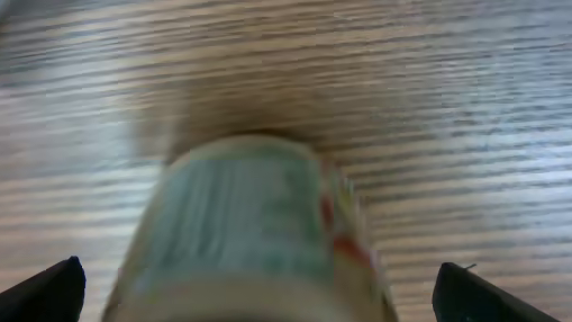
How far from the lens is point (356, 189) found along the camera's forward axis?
0.402 ft

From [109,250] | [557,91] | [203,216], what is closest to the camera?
[203,216]

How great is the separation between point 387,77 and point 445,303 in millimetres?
59

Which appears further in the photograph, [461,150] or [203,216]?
[461,150]

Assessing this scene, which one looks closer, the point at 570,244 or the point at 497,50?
the point at 497,50

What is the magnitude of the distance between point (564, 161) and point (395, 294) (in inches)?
3.04

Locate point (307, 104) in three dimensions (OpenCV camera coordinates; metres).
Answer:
(0.006, -0.016, 0.104)

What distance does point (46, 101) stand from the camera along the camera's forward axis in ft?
0.327

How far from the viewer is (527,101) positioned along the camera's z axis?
0.107 metres

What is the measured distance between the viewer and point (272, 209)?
0.278ft

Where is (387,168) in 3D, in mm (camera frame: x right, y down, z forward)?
(32, 2, 118)

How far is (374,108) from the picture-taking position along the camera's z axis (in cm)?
10.6

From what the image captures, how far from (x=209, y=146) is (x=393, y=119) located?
5.5 centimetres

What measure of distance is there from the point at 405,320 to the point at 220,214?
12.0 cm

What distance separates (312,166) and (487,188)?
61 millimetres

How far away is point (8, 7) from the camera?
0.279 feet

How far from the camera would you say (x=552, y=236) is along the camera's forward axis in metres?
0.138

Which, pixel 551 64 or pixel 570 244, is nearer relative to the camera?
pixel 551 64

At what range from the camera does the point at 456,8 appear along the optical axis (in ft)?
0.300

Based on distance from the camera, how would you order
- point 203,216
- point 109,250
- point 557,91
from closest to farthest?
point 203,216 < point 557,91 < point 109,250

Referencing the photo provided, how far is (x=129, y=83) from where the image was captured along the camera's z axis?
0.098 metres

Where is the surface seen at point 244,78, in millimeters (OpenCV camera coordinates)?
(-12, -23, 99)

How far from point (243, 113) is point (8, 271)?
12.1cm
